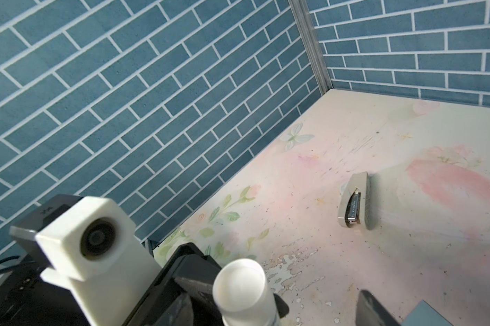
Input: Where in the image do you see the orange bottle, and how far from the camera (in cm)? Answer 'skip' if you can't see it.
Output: skip
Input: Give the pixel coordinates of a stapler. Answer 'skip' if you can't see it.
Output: column 357, row 205
